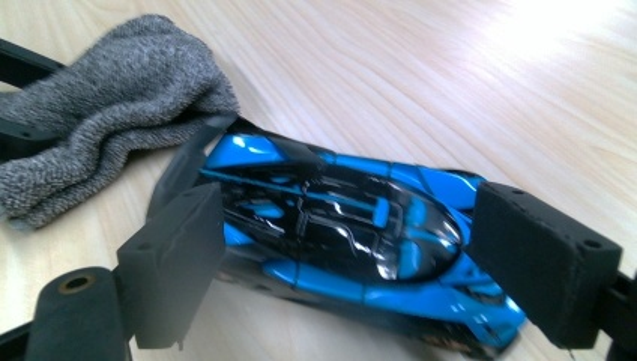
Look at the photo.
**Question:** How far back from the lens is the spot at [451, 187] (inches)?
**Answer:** 5.2

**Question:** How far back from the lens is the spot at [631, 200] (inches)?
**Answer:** 6.0

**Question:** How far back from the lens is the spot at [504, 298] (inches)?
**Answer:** 4.4

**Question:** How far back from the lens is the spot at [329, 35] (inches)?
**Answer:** 9.3

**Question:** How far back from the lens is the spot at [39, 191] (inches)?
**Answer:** 5.8

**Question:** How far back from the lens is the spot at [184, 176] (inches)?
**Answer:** 5.3

